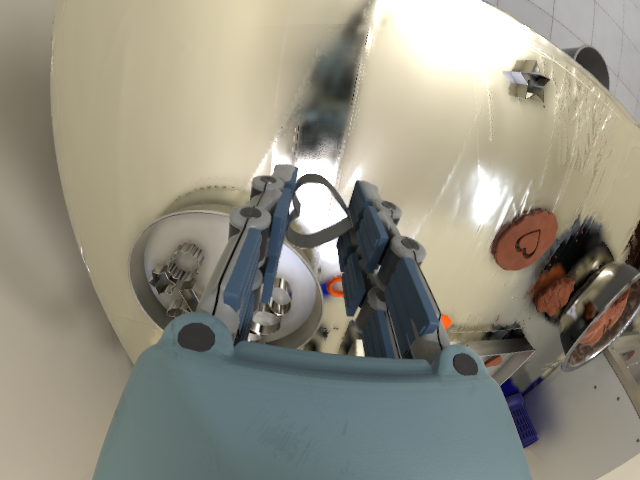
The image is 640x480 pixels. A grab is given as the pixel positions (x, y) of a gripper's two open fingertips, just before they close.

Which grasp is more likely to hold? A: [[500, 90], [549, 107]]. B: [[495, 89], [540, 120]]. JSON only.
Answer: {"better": "A", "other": "slips"}

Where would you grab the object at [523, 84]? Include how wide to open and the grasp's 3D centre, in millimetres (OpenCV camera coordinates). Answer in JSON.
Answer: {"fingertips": [[506, 55], [542, 111]], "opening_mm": 71, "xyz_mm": [194, -147, 178]}

